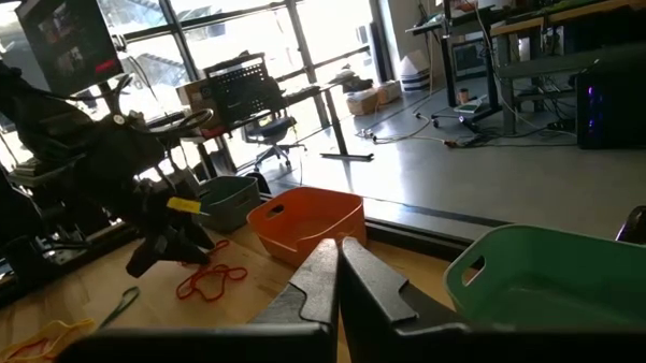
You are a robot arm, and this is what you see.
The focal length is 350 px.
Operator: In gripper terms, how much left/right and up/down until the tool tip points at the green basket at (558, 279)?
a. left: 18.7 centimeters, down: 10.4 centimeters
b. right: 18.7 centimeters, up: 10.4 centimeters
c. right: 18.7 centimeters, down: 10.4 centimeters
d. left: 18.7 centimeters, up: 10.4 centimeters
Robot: c. right: 18.7 centimeters, down: 10.4 centimeters
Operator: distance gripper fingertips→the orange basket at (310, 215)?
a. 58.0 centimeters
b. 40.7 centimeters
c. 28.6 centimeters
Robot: b. 40.7 centimeters
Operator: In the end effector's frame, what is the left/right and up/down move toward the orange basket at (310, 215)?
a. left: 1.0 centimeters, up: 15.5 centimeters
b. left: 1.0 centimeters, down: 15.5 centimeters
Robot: b. left: 1.0 centimeters, down: 15.5 centimeters
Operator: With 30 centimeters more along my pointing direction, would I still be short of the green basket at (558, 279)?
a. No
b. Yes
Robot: a. No
